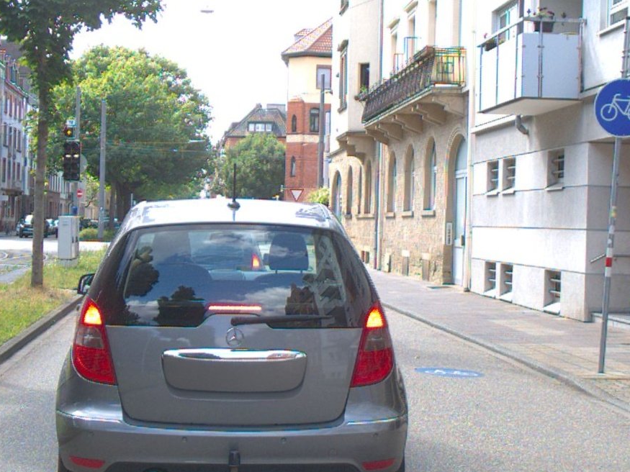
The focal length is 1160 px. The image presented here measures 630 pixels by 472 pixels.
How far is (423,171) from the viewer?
32689 millimetres

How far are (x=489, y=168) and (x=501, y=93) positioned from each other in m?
5.19

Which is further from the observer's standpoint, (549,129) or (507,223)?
(507,223)

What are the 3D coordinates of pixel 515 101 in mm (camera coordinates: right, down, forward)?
(3435, -2212, 20292)

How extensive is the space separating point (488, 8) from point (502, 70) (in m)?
5.71

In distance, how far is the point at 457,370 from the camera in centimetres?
1251

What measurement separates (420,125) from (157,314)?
1100 inches

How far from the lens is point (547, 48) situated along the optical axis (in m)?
19.5

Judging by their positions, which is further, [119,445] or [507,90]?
[507,90]

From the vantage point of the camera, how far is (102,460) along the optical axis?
539 centimetres

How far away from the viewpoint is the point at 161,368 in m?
5.43

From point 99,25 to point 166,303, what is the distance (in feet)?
50.7

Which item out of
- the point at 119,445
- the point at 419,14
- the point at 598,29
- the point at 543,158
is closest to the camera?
the point at 119,445

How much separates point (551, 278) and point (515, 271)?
1934 millimetres

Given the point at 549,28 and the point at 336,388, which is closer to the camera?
the point at 336,388

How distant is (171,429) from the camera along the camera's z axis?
535 cm

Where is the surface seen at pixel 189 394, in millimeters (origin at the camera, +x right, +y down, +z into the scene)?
(-587, 706, 5404)

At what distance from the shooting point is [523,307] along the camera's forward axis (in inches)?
879

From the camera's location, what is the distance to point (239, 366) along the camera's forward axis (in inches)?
215

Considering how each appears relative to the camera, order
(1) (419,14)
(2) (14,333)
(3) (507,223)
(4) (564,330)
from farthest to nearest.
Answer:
(1) (419,14)
(3) (507,223)
(4) (564,330)
(2) (14,333)

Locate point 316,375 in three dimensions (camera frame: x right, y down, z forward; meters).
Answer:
(0.00, 0.63, 5.53)

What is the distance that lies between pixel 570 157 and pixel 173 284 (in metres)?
15.7

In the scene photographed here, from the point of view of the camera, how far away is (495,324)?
18622 millimetres
